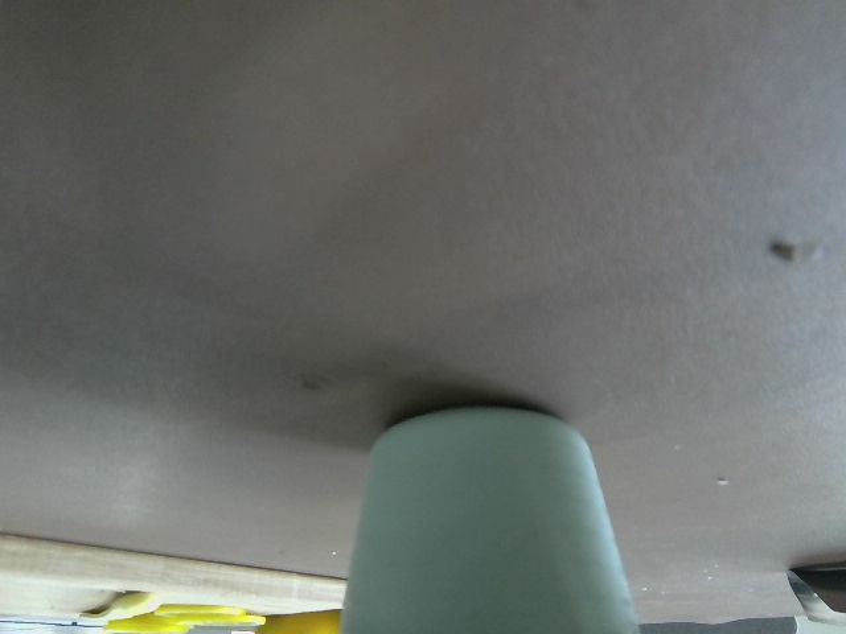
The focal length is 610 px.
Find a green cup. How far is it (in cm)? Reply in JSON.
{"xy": [485, 538], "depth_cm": 11.7}
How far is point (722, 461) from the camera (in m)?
0.19
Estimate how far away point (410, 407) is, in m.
0.15
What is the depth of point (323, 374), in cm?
13.2
